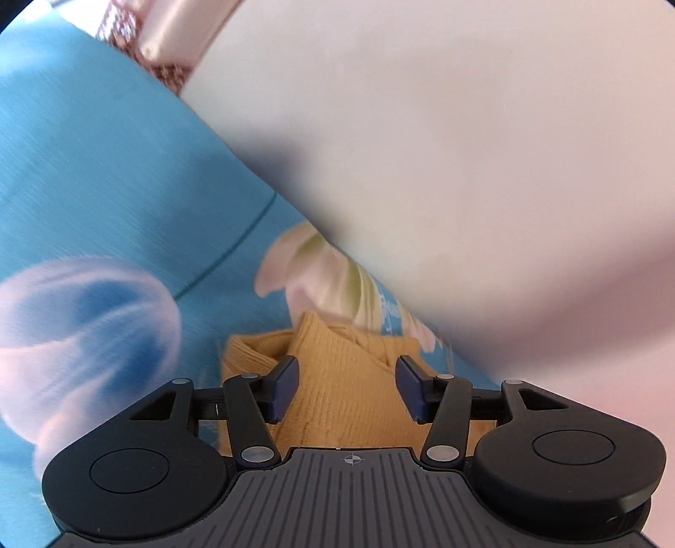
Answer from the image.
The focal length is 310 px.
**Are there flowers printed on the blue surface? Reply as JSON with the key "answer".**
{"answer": "yes"}

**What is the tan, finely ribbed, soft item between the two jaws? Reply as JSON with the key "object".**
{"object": "cloth"}

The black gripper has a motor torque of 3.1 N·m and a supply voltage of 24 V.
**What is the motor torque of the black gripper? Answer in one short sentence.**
The black gripper's motor torque is 3.1 N·m.

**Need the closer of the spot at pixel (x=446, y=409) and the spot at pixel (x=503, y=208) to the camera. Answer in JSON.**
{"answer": "spot at pixel (x=446, y=409)"}

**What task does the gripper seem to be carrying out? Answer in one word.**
Grasping

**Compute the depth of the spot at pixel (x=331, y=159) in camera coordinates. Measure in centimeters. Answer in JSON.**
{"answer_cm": 30.5}

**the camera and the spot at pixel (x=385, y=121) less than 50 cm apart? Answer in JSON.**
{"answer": true}

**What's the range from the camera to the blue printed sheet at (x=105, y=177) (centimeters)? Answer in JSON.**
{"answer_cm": 17.0}

